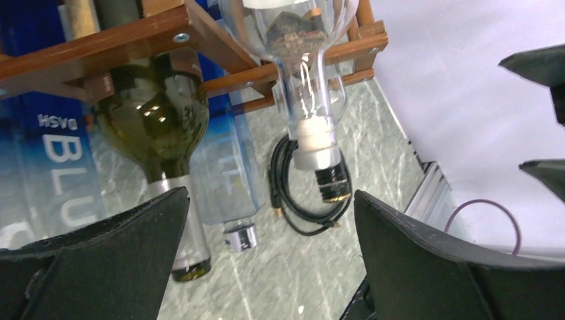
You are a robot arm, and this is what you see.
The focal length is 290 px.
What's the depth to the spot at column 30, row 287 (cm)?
5.7 centimeters.

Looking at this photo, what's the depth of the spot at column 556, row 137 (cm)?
51.3 centimeters.

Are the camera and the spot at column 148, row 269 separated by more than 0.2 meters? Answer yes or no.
No.

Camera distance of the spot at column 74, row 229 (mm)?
205 millimeters.

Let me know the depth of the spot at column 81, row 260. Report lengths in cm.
7.1 centimeters.

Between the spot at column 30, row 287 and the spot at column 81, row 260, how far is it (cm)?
1.4 centimeters.

